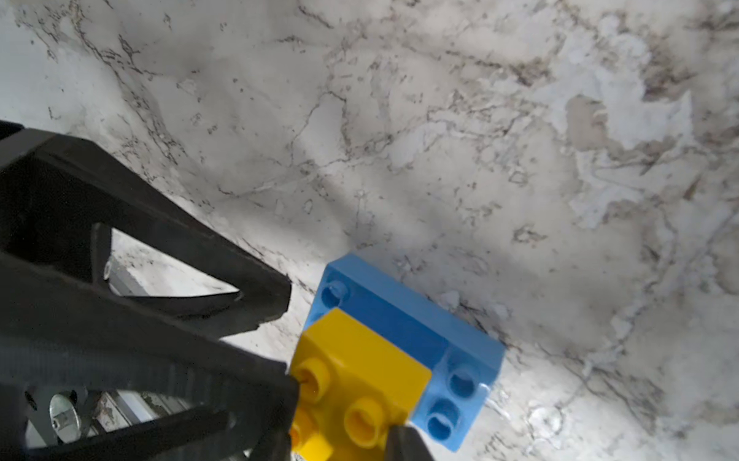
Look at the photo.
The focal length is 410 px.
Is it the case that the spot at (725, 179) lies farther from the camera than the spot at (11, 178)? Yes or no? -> Yes.
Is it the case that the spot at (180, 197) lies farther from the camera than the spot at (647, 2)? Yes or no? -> Yes.
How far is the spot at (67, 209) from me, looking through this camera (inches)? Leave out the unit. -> 4.0
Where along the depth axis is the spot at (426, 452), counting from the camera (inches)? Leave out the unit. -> 3.3
